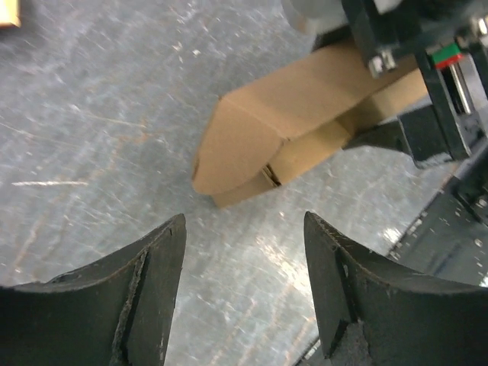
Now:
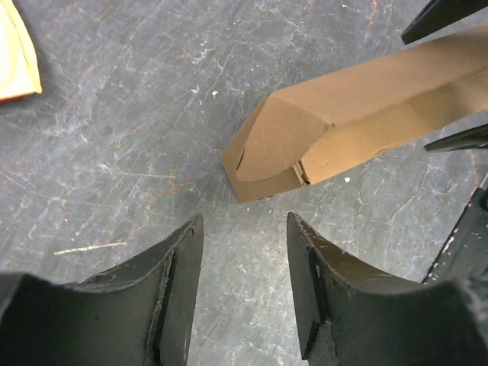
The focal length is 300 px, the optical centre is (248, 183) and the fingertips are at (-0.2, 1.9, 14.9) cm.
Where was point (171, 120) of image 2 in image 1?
[148, 72]
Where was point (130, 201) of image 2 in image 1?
[95, 144]
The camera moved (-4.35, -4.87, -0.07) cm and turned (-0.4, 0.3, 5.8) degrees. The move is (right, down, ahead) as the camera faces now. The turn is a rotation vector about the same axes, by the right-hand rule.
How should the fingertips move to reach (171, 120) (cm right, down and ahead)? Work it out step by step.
Same point in image 1: (148, 72)
Lens distortion: small
With the camera's turn undone = (148, 72) rotated by (0.4, -0.3, -5.8) degrees = (135, 80)
Parallax in y = 80 - 120 = -40 px
Pixels from centre = 80 - 183 = -103 px
Depth = (focal length · move down - pixels from centre · move ahead) / parallax = (300 · (-4.87) - (-103) · (-0.07)) / (-40) = (-1461 - 7.21) / (-40) = -1468.21 / (-40) = 36.7 cm
Right of the camera ≈ -9.6 cm
Down from the camera ≈ -7.8 cm
Offset = (right, down, depth) - fingertips = (-9.6, -7.8, 36.7) - (-0.2, 1.9, 14.9) = (-9.4, -9.7, 21.8) cm
Would closing now pinch that exact spot? no
